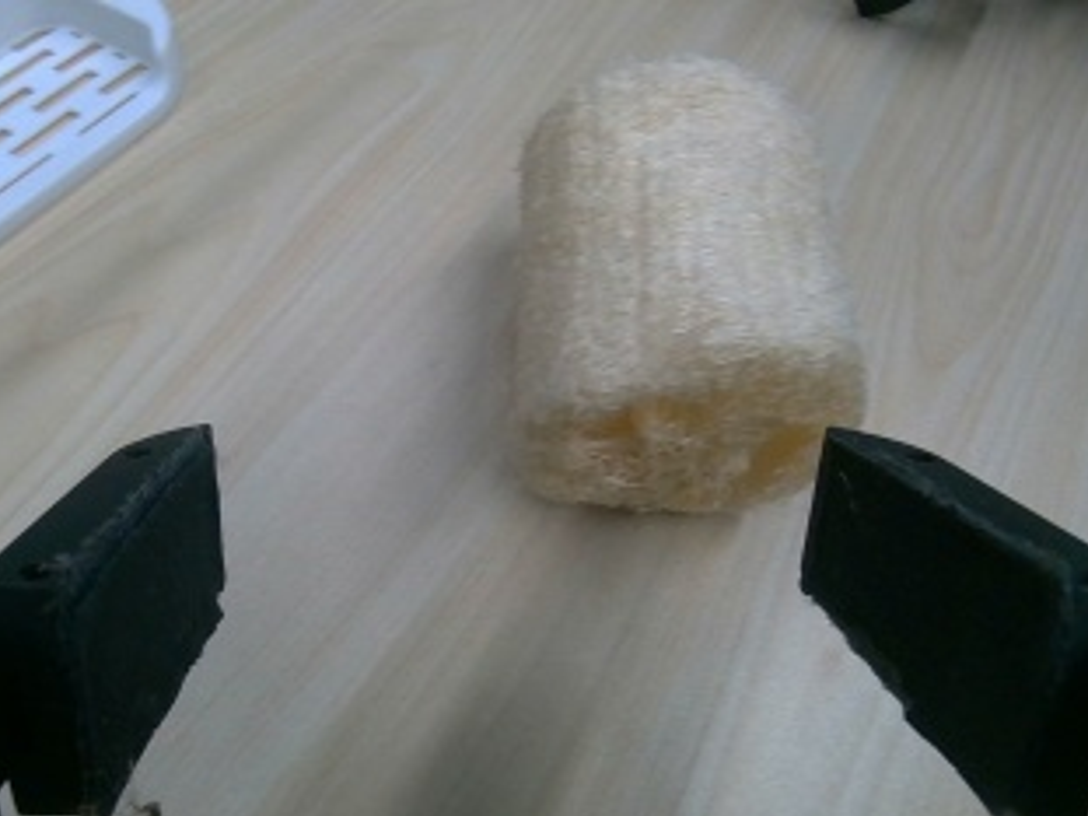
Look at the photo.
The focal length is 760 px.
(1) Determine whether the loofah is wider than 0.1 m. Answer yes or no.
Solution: no
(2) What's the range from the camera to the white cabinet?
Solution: no white cabinet visible
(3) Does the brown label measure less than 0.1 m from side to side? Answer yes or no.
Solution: not in the image
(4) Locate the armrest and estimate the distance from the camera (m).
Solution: not in view
